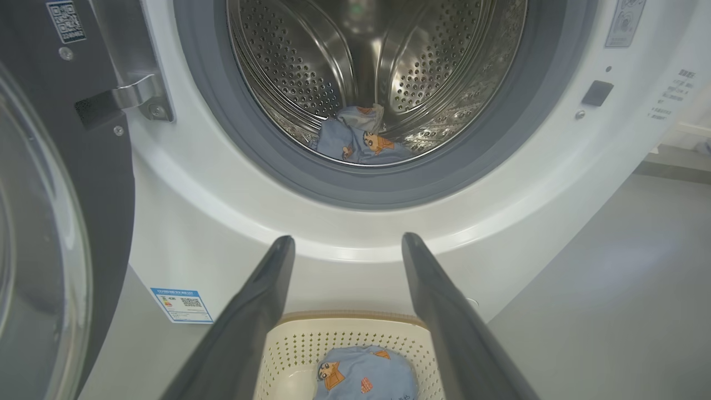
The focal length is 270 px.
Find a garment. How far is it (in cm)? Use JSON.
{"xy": [364, 373], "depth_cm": 39.4}
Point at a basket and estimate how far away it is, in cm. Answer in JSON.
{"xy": [307, 334], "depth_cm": 39.0}
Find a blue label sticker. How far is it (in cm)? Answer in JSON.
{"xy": [181, 301], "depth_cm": 39.2}
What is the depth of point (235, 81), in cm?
24.6
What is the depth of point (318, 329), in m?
0.388
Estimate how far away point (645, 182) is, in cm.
112.8
